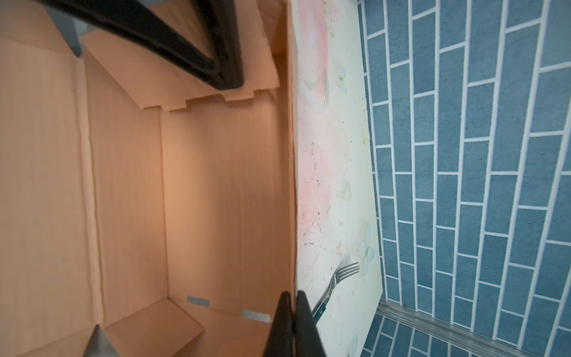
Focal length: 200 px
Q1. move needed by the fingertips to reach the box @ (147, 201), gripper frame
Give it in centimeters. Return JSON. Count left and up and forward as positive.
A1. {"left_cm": 9.5, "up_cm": 1.8, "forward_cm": 5.7}

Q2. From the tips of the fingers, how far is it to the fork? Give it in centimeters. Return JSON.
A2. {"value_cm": 32.1}

